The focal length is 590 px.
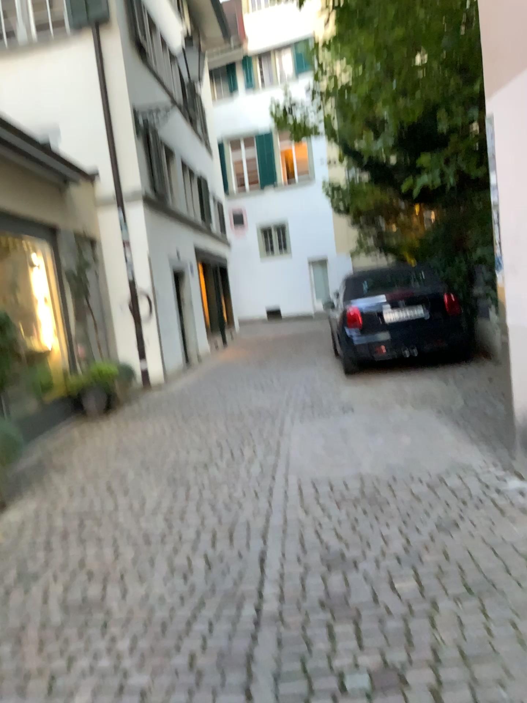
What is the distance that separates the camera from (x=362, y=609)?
7.48ft

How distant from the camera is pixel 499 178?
323 cm

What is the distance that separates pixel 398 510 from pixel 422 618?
3.31ft

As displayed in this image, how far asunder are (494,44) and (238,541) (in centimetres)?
292

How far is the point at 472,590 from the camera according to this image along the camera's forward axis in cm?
230

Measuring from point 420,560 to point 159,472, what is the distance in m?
2.26

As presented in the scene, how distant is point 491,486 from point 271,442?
78.4 inches

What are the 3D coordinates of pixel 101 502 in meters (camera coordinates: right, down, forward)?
(-1.04, 1.02, 3.79)

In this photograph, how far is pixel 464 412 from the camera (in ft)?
16.3

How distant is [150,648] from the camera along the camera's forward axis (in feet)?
7.16

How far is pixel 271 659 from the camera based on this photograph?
2055 mm

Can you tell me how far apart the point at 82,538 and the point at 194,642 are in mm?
1307

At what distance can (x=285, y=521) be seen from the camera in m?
3.24

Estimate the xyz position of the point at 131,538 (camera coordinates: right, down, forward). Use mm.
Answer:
(-711, 1059, 3197)

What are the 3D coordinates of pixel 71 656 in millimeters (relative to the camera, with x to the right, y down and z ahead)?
(-706, 1156, 2172)

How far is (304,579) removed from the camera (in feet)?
8.46

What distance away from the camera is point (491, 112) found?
3.26 m
